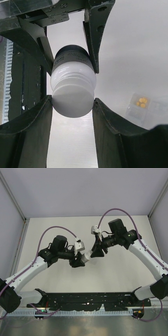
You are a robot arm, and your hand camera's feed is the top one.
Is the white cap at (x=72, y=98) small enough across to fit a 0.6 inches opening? no
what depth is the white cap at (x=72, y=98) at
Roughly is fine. about 5 inches
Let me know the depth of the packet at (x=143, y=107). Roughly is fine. about 14 inches
